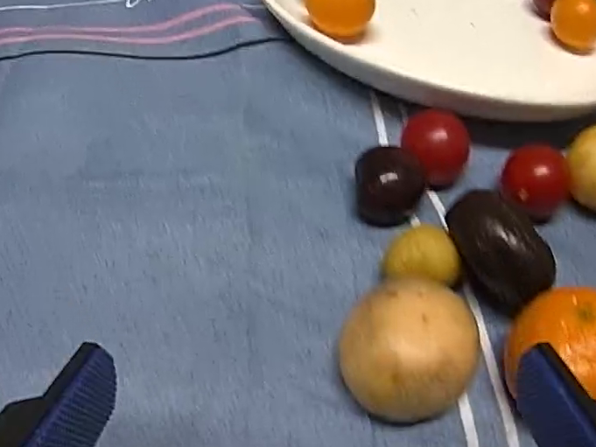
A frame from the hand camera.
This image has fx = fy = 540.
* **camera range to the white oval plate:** 12.2 inches.
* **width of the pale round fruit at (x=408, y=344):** 1.6 inches.
